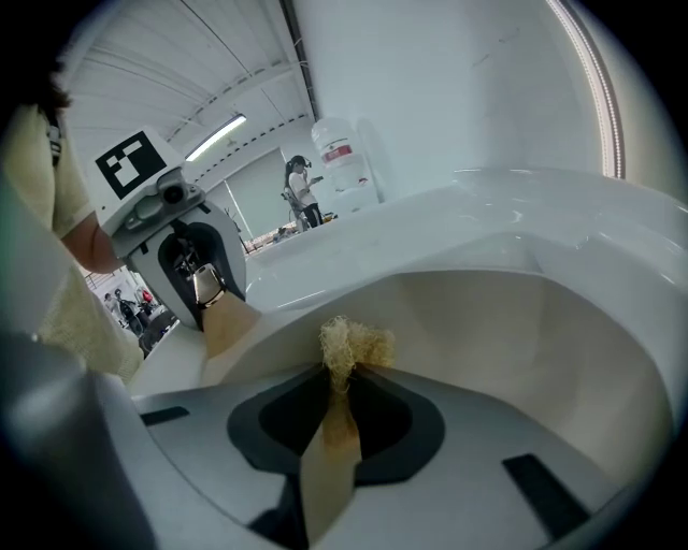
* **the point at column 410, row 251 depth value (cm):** 13.8
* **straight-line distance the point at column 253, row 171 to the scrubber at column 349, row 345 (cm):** 386.8
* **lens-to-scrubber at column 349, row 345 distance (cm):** 10.6
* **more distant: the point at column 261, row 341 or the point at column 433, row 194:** point at column 433, row 194
